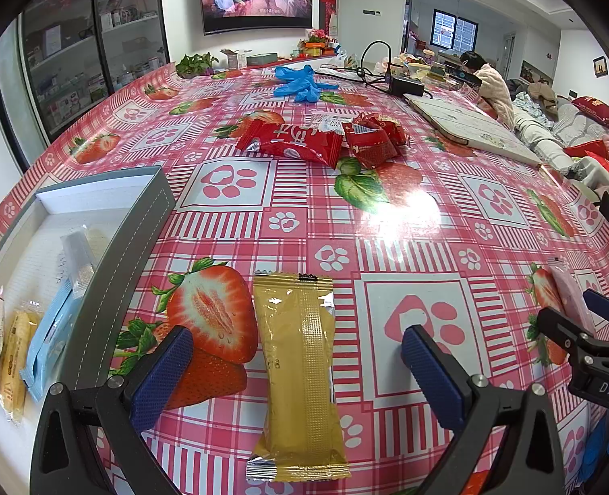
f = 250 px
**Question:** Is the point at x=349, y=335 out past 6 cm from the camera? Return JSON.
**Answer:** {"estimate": true}

